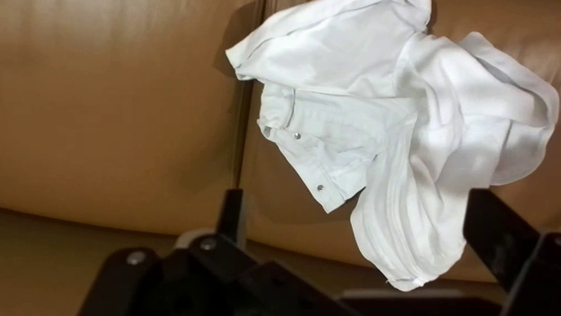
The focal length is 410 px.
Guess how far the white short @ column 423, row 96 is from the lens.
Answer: 14.9 inches.
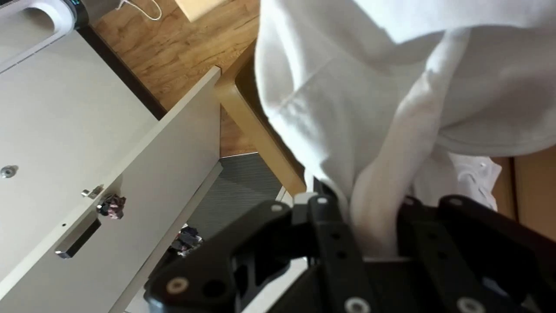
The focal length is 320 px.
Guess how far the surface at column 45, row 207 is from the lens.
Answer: 68.1 inches.
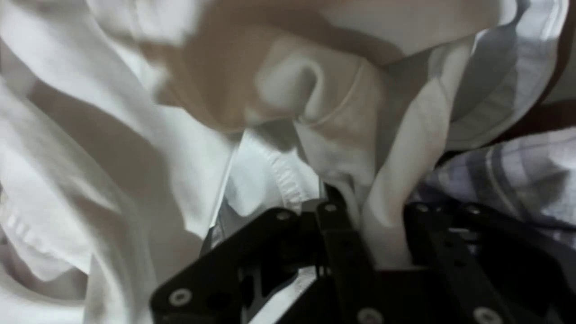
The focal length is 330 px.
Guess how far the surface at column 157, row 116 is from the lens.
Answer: 5.4 inches.
